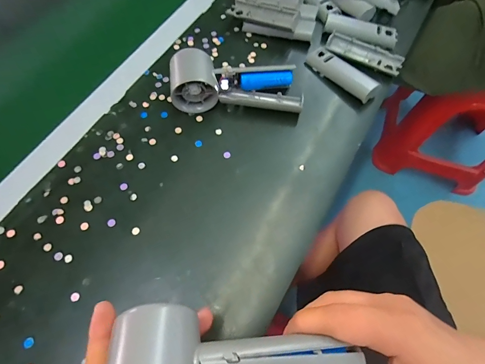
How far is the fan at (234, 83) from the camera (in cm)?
37.8
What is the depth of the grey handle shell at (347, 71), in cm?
40.1
